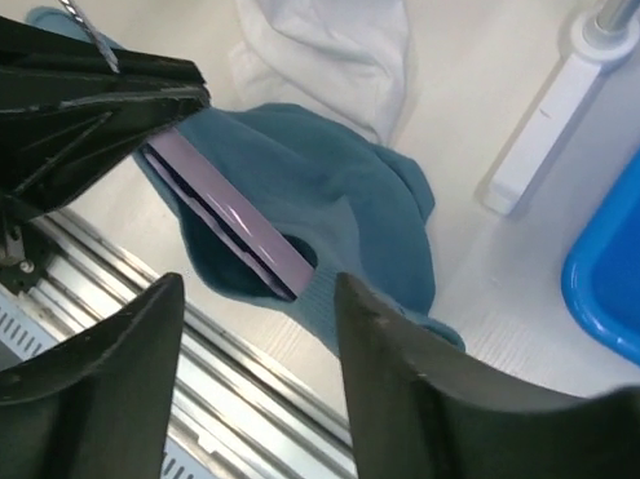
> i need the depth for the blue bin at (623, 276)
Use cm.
42.9 cm
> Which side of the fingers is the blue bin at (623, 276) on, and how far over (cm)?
right: 30.6 cm
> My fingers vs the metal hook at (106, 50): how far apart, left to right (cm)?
left: 5.4 cm
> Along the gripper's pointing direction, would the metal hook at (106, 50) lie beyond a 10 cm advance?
no
